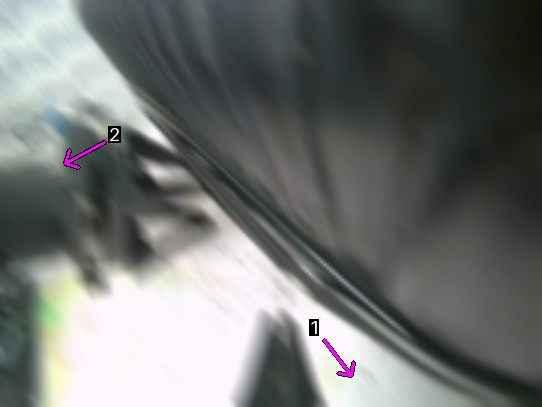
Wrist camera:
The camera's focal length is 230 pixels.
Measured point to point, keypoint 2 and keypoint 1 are 8.7 inches apart.
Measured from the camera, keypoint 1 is 6.4 inches away.
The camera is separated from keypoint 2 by 5.0 inches.
